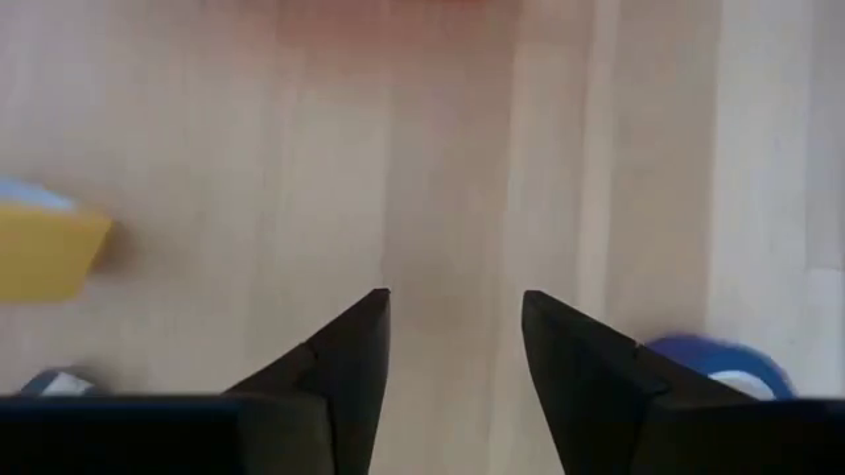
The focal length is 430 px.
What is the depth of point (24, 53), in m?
0.147
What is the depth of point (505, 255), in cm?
16.9
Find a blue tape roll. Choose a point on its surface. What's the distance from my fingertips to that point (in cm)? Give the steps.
Where the fingertips would meet: pixel (462, 310), depth: about 10.9 cm
Blue tape roll: pixel (720, 366), depth: about 16.6 cm
Ahead = object depth - fingertip depth = 16.6 - 10.9 = 5.7 cm
Right of the fingertips: about 10.7 cm
Down from the fingertips: about 3.2 cm
Total distance = sqrt(ahead^2 + right^2 + down^2) = sqrt(5.7^2 + 10.7^2 + 3.2^2) = 12.5 cm
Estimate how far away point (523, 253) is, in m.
0.170
